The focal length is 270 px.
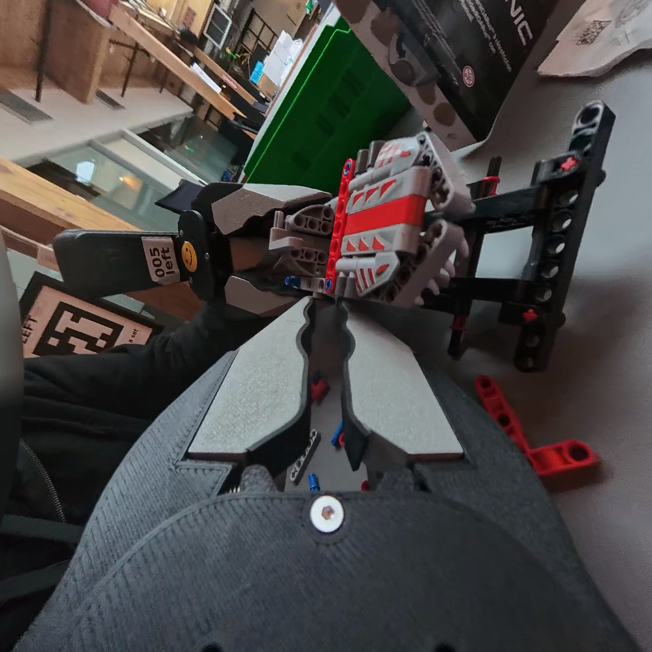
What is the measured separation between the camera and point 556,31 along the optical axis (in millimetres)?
176

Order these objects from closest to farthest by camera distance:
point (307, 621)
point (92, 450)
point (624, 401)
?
point (307, 621) < point (624, 401) < point (92, 450)

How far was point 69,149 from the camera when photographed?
3.195 meters

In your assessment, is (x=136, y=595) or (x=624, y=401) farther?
(x=624, y=401)

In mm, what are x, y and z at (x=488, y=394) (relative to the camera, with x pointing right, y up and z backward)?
(69, -29, -116)

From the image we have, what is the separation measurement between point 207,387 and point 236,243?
174 mm

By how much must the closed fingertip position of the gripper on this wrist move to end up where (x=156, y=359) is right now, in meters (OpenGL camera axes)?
(-0.248, -0.063, -0.247)

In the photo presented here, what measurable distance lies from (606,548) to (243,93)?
21.913ft

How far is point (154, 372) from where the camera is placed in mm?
394

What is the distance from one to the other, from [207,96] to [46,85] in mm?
1966

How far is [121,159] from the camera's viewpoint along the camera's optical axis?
12.238ft

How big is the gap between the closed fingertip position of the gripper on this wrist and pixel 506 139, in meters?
0.156

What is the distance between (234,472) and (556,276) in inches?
4.40

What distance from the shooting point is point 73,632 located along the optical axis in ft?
0.123

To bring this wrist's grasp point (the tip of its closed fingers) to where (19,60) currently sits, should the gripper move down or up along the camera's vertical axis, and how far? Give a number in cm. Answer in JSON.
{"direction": "up", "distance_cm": 307.6}

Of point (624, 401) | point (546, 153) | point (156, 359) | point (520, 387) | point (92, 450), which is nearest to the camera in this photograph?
point (624, 401)

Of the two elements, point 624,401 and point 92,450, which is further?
point 92,450

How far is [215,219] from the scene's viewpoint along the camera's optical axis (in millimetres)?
203

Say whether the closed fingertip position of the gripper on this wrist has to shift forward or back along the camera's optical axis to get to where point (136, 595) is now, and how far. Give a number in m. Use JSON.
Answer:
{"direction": "back", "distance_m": 0.112}

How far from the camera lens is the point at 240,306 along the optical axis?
0.698 feet

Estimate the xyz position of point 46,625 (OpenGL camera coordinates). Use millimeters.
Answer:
(-42, -44, -41)

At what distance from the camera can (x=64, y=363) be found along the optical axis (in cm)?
36.4

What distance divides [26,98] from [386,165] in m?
5.305

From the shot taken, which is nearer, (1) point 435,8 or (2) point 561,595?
(2) point 561,595

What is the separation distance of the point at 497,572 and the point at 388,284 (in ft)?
0.243

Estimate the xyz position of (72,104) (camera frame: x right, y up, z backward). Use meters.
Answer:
(-3.396, 2.977, -3.669)

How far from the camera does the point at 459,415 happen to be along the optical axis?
0.240 feet
